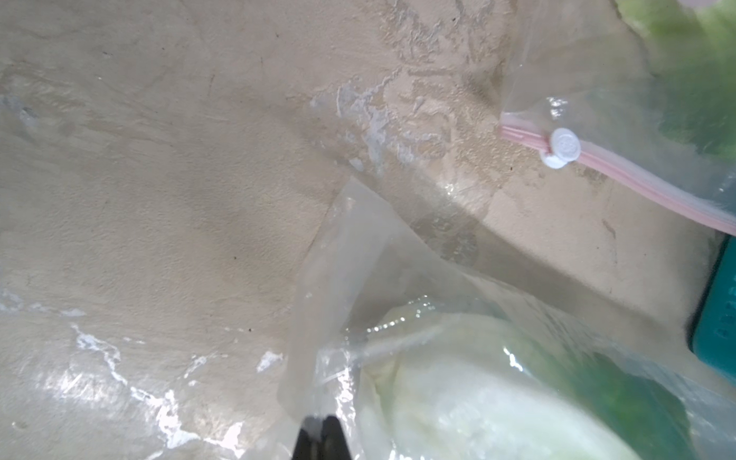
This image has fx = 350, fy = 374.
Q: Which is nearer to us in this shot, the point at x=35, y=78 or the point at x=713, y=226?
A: the point at x=35, y=78
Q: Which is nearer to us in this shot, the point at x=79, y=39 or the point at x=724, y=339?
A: the point at x=79, y=39
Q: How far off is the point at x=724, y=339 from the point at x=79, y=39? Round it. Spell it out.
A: seventeen inches
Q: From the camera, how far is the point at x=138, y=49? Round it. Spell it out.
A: five inches
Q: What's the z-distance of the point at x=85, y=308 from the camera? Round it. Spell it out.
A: five inches
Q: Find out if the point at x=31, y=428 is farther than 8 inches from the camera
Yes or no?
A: no
